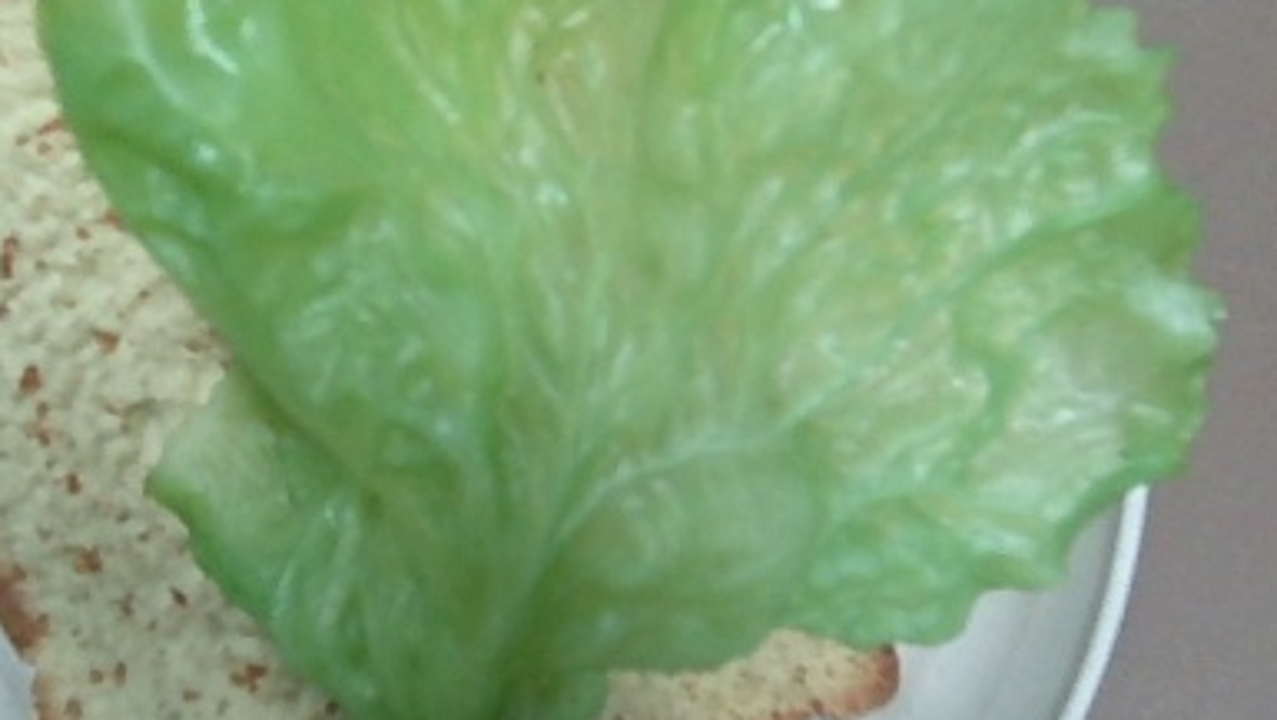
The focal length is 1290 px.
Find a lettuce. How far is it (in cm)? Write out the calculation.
Pixel: (674, 223)
Edge pixels: (192, 299), (1162, 61)
Size in the image = √((1162 − 192)² + (299 − 61)²) = 999 px
Real size ≈ 9.1 cm
Depth = focal length × real size ÷ size in the image = 1290 × 9.1 ÷ 999 = 11.8 cm
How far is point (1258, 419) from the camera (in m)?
0.199
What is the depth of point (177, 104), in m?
0.110
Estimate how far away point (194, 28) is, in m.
0.111
